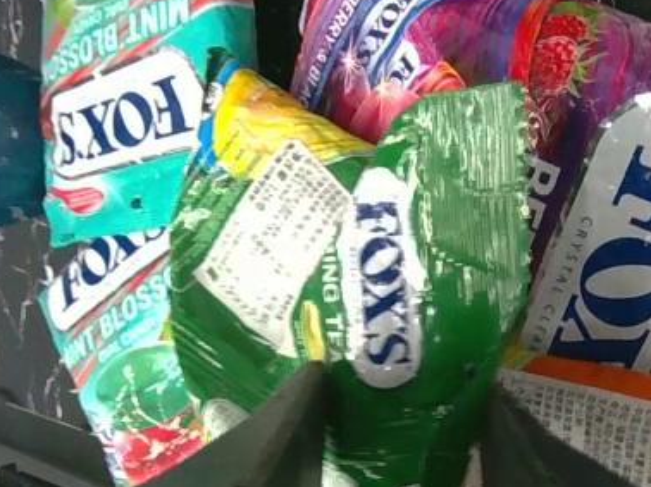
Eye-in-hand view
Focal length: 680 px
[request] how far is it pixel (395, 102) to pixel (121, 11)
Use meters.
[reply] 0.124m
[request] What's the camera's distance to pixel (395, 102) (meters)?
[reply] 0.182m
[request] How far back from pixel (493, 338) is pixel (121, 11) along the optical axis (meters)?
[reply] 0.134m
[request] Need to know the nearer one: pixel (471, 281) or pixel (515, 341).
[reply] Pixel (471, 281)
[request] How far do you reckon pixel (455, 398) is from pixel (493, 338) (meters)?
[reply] 0.014m
